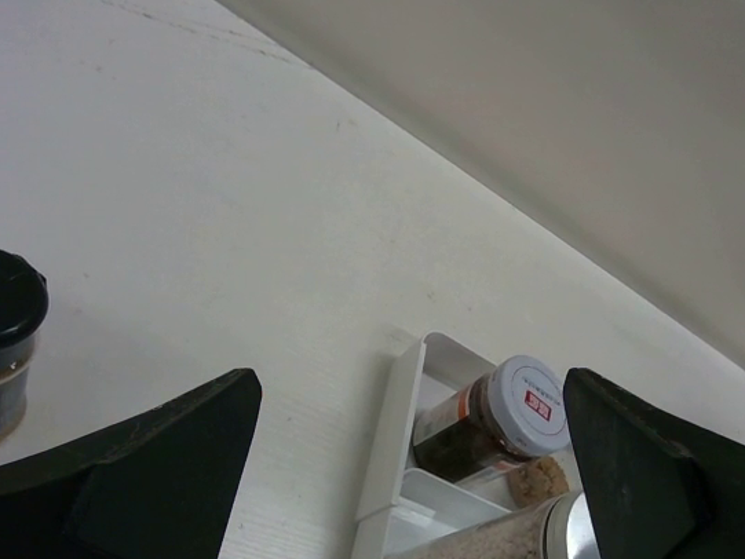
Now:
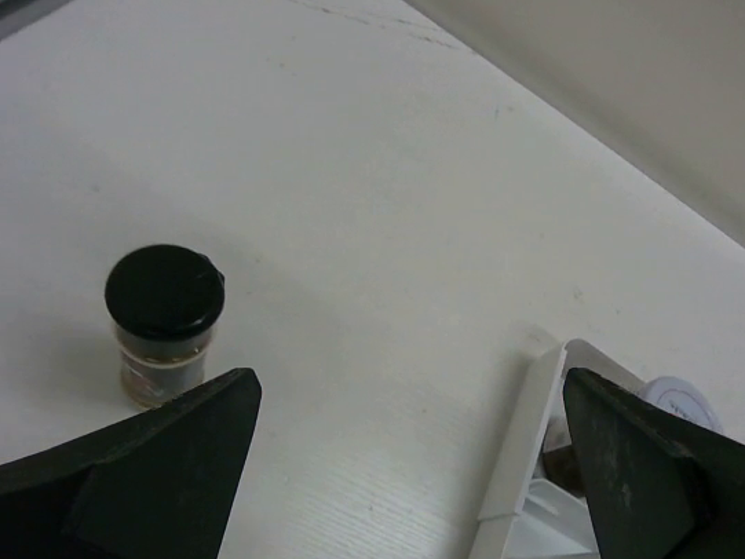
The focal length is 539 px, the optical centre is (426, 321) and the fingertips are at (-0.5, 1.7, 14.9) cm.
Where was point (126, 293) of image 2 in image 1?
out of view
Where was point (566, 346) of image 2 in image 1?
[425, 340]
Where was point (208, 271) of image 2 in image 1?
[25, 272]
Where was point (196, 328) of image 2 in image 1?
[10, 337]
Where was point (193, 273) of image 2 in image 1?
[4, 274]
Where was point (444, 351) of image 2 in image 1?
[304, 357]
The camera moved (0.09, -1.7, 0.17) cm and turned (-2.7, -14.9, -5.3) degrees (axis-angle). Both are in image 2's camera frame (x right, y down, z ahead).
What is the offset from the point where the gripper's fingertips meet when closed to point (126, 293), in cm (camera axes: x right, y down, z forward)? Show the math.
Match in image 1: out of view, so can't triangulate
Estimated depth ~ 19.2 cm
Right of the camera = (x - centre x) * depth / focal length = (126 - 426) * 19.2 / 539 = -10.7 cm
Down from the camera = (y - centre y) * depth / focal length = (293 - 321) * 19.2 / 539 = -1.0 cm
From the fingertips = (right, down, depth) - fingertips = (-10.7, -1.0, 19.2) - (-0.5, 1.7, 14.9) = (-10.2, -2.7, 4.3) cm
Would the fingertips close on that exact spot? no
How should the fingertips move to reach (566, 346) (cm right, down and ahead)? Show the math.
Match in image 1: (425, 340)
Lens distortion: small
Without the rotation = (425, 340) rotated by (2.7, 14.9, 5.3) degrees = (567, 321)
Shift in y = 321 - 346 = -25 px
Pixels from centre = 321 - 321 = 0 px
Depth = (focal length * move down - pixels from centre * move ahead) / shift = (539 * (-1.7) - 0 * 0.17) / (-25) = (-916.3 - 0) / (-25) = -916.3 / (-25) = 36.7 cm
Right of the camera = (x - centre x) * depth / focal length = (566 - 426) * 36.7 / 539 = 9.5 cm
Down from the camera = (y - centre y) * depth / focal length = (346 - 321) * 36.7 / 539 = 1.7 cm
From the fingertips = (right, down, depth) - fingertips = (9.5, 1.7, 36.7) - (-0.5, 1.7, 14.9) = (10.0, 0.0, 21.8) cm
Would the fingertips close on that exact spot? no
